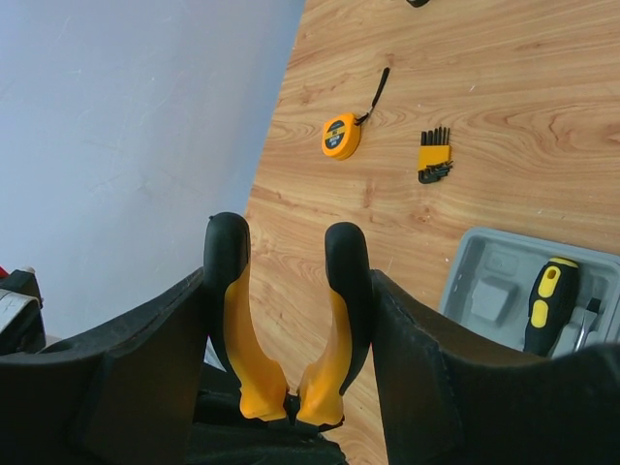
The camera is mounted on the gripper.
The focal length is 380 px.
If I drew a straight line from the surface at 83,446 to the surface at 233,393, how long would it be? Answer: 0.133 metres.
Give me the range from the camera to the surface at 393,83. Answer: 0.468 metres.
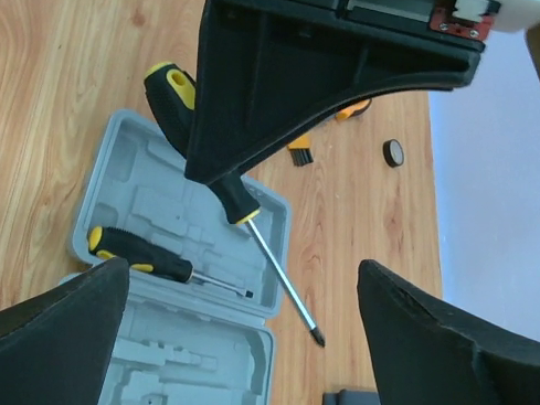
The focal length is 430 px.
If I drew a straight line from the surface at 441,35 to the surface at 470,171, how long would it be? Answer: 0.677 metres.
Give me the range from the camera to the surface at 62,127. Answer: 0.308 metres.
